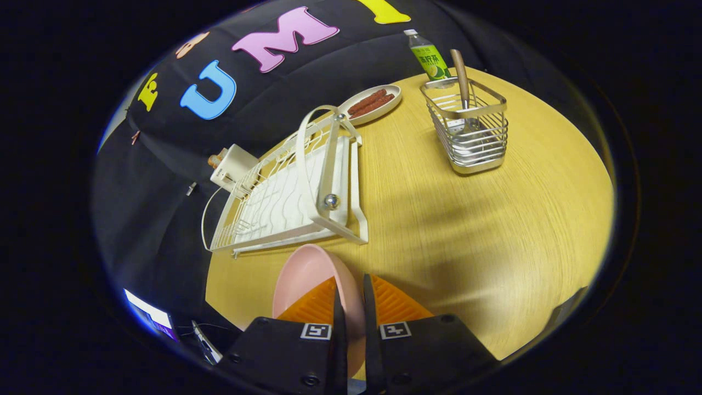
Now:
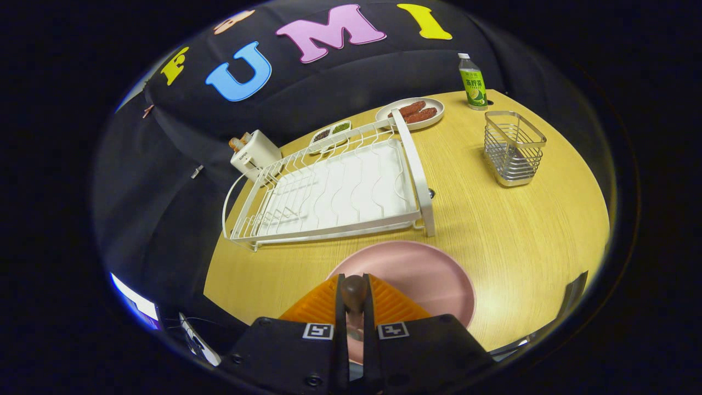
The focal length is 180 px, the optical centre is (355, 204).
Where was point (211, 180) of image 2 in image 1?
[205, 195]
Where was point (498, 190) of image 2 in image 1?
[454, 180]
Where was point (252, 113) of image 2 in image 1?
[228, 127]
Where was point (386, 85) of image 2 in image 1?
[349, 79]
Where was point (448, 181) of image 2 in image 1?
[392, 176]
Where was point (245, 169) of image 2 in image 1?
[223, 183]
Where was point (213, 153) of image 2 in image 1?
[202, 169]
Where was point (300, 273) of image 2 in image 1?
[261, 278]
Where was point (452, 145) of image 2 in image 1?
[404, 132]
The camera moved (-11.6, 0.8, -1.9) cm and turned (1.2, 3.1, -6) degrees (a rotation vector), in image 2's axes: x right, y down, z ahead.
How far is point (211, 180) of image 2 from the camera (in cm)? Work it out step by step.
Match in image 1: (205, 195)
Lens distortion: too large to triangulate
Depth by eye ≈ 78.6 cm
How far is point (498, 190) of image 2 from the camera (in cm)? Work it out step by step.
Match in image 1: (454, 180)
Lens distortion: too large to triangulate
Depth by eye ≈ 21.8 cm
